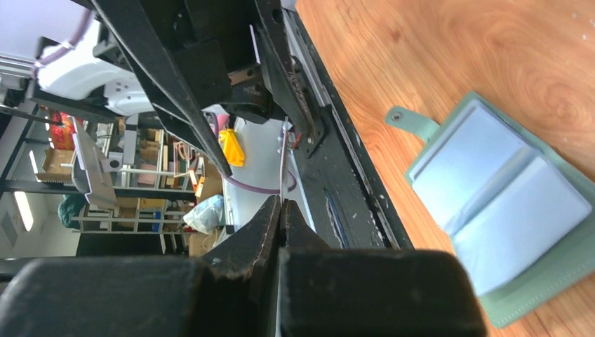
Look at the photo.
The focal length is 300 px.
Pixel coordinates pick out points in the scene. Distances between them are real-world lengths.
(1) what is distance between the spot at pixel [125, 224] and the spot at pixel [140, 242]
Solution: roughly 15.6 in
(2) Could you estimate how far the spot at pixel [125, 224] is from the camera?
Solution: roughly 193.5 in
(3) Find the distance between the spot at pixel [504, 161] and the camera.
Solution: roughly 8.6 in
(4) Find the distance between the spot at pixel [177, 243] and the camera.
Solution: roughly 204.7 in
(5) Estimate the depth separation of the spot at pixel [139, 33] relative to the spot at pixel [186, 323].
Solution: roughly 5.2 in
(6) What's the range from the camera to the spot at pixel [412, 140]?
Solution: roughly 12.4 in
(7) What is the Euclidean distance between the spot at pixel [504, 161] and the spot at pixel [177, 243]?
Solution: roughly 220.4 in
